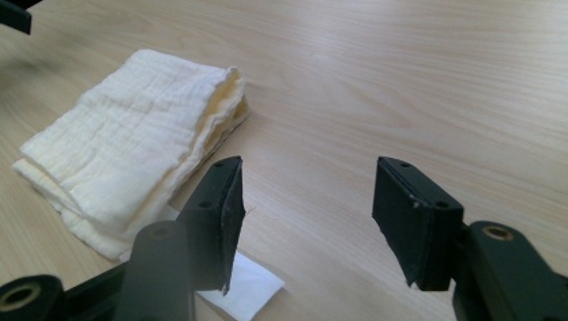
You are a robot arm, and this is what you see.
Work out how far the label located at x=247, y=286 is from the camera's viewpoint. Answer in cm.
15.3 cm.
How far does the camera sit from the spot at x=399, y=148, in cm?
18.8 cm.
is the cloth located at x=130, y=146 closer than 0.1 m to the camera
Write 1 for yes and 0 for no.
0
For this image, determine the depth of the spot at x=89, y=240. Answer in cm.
18.8 cm.
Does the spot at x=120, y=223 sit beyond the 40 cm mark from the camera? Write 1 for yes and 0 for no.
0
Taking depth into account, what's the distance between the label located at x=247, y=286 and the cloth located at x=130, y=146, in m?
0.130 m.
